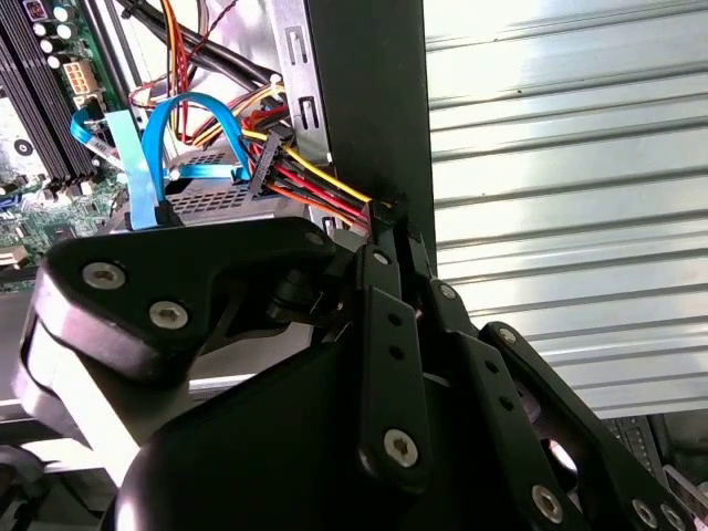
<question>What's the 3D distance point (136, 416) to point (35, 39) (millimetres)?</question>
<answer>That's roughly 311 millimetres.</answer>
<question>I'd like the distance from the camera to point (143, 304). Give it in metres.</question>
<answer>That's 0.071 metres.</answer>
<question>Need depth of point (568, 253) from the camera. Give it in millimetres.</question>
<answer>388 millimetres.</answer>
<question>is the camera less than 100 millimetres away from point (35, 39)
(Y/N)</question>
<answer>N</answer>
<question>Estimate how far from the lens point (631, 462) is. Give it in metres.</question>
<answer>Around 0.090 metres.</answer>
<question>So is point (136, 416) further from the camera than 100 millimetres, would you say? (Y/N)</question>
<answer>N</answer>
